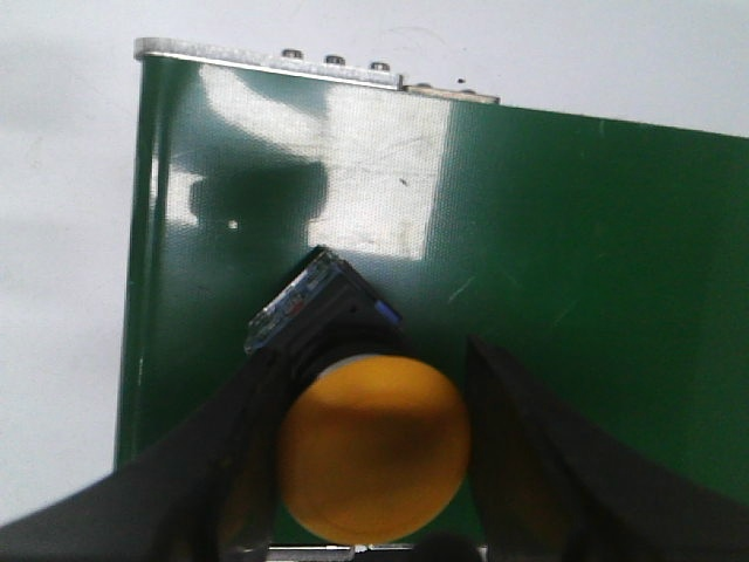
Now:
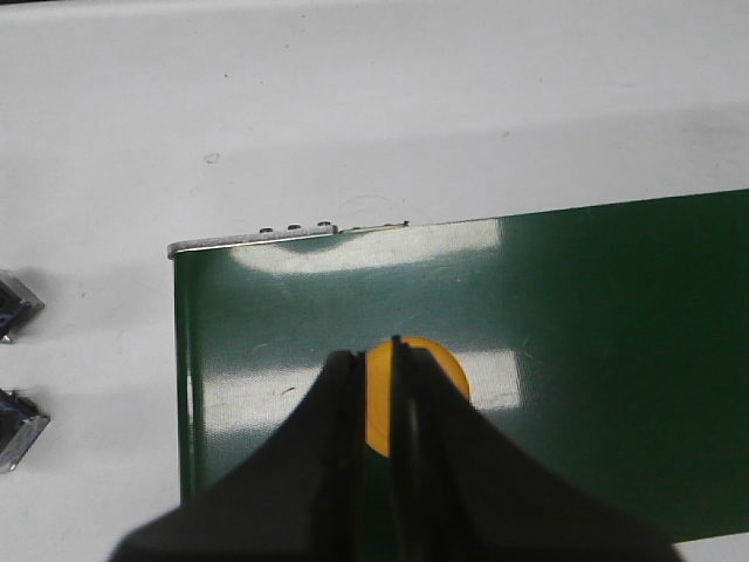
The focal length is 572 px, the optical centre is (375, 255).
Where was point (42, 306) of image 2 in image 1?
out of view
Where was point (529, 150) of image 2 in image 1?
[641, 26]
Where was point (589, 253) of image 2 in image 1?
[718, 202]
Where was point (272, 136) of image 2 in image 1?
out of view
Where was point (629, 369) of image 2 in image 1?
[712, 354]
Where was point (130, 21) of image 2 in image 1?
out of view
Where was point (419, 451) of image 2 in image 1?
on the gripper
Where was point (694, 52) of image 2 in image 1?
out of view
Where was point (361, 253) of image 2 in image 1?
[430, 130]
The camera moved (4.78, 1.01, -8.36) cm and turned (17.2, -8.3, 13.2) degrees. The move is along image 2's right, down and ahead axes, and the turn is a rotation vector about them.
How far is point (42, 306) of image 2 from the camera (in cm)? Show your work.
Same point in image 1: out of view, so can't triangulate
Estimated depth ≈ 33.0 cm
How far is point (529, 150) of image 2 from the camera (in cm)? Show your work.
Same point in image 1: (641, 26)
Lens distortion: small
Without the rotation = (641, 26) rotated by (-17.2, 8.3, -13.2) degrees = (679, 137)
Parallax in x = 679 - 529 = 150 px
Pixels from centre = 679 - 375 = 304 px
Depth = (focal length × move right - pixels from centre × move ahead) / parallax = (572 × 4.78 - 304 × (-8.36)) / 150 = (2734.16 - (-2541.44)) / 150 = 5275.6 / 150 = 35.2 cm
